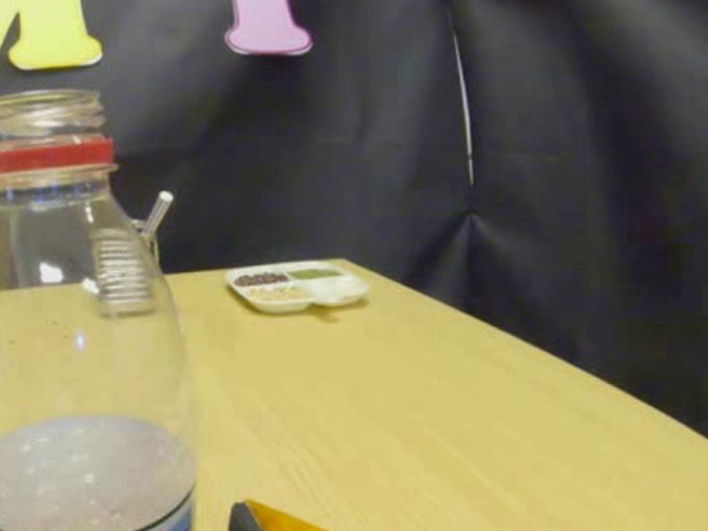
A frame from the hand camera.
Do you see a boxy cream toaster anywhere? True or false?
false
Calculate the distance from the surface at 41,415 to the white divided dish located at 294,286.
53.0cm
Locate the wooden table with one point.
477,437
